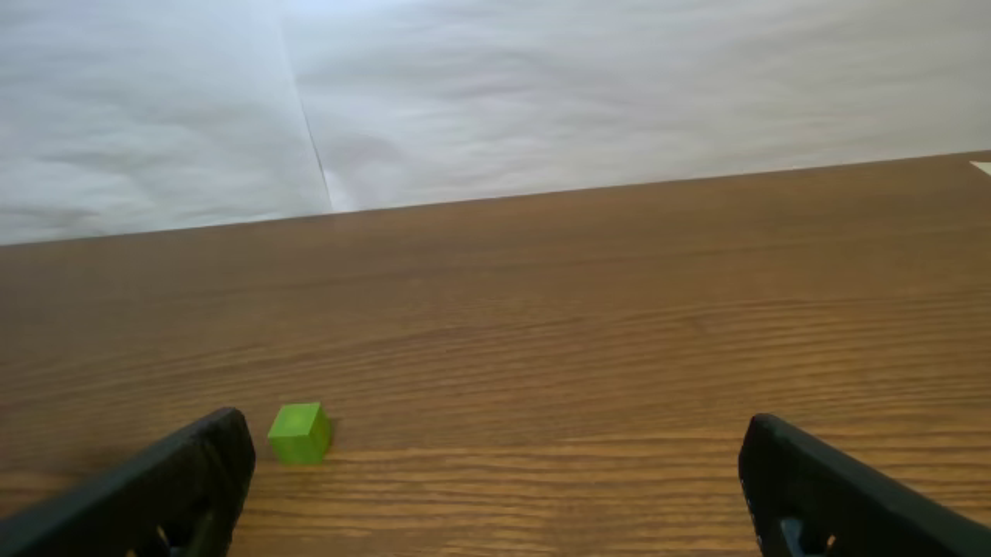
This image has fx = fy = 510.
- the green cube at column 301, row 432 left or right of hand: left
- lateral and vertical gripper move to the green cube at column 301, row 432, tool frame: 0.122 meters left, then 0.156 meters down
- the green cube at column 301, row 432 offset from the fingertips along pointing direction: 0.157 meters
